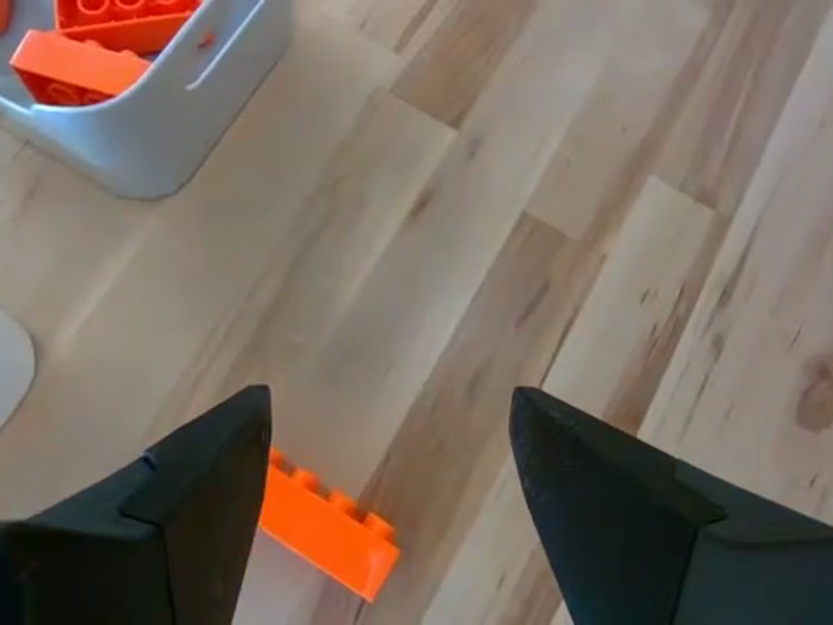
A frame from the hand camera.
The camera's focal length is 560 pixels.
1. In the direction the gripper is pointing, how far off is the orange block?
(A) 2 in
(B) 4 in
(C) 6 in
A
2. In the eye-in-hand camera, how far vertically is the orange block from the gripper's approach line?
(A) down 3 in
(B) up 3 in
A
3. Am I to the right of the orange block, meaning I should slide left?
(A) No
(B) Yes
B
